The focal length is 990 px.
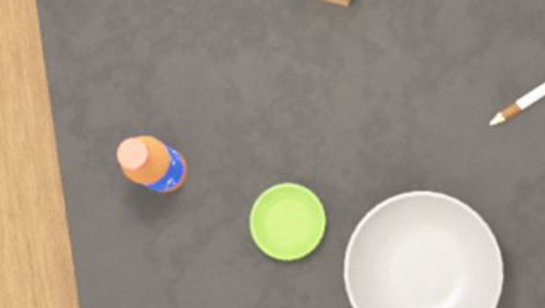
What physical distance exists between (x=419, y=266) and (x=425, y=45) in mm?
245

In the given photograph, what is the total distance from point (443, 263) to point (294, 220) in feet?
0.551

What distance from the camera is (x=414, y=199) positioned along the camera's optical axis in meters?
1.047

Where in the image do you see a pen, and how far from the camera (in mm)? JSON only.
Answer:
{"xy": [541, 90], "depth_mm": 1068}

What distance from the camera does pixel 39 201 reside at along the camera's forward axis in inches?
80.41

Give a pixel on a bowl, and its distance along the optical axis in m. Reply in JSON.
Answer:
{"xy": [423, 272], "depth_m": 1.064}

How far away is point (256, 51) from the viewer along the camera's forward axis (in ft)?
3.703

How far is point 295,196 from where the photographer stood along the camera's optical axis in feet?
3.585

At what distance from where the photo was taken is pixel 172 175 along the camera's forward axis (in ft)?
3.497

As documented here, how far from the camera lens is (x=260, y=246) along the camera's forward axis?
1080 mm

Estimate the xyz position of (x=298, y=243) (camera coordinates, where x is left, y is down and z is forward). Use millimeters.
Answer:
(-29, 97, 1087)

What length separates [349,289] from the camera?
1.036 m

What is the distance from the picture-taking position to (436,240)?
1.067 meters

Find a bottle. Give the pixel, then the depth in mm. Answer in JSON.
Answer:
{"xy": [151, 163], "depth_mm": 1009}

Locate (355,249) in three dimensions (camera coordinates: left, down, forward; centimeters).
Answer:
(-8.7, 10.0, 104.9)
